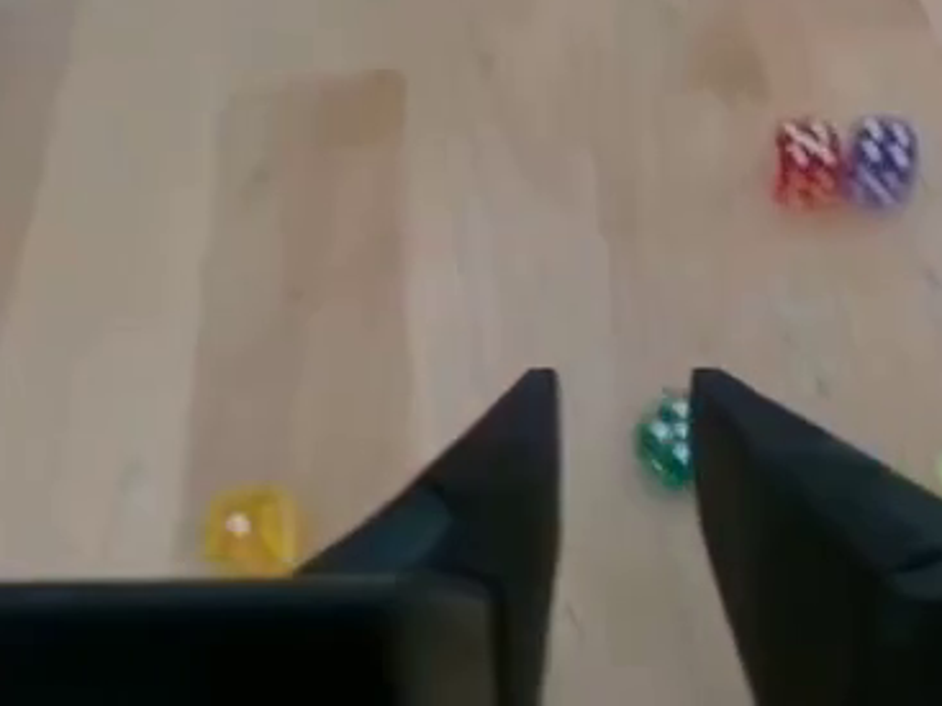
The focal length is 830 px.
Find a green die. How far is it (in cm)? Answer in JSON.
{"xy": [666, 440], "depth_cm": 16.3}
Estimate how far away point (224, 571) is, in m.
0.155
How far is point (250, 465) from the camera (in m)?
0.168
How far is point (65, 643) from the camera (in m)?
0.036
